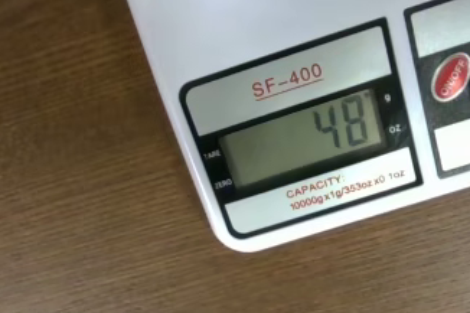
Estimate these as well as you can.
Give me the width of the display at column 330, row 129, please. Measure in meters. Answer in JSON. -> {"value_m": 0.018}
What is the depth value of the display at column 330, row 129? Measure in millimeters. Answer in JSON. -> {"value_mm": 153}
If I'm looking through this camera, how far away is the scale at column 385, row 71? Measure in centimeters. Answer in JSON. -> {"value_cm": 14.8}
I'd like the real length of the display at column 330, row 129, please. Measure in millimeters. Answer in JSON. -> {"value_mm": 51}
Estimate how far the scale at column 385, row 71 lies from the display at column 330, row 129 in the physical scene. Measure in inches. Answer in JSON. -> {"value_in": 1.0}
